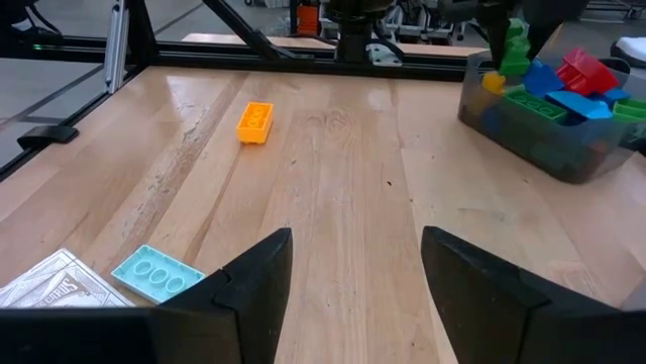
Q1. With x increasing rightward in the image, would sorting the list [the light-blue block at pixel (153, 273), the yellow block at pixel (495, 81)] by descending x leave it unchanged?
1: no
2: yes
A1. 1: no

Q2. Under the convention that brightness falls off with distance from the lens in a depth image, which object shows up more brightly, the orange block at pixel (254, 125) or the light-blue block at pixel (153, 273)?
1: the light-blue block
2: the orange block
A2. 1: the light-blue block

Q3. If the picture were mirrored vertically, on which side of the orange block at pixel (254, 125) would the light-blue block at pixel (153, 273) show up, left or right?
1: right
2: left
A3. 2: left

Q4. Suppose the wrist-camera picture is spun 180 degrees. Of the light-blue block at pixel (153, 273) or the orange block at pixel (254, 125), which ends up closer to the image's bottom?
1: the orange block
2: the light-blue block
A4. 1: the orange block

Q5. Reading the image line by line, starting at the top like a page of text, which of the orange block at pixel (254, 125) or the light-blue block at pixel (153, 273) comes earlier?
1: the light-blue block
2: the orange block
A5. 2: the orange block

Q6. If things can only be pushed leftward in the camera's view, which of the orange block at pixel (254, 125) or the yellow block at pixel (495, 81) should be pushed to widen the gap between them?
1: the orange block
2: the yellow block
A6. 1: the orange block

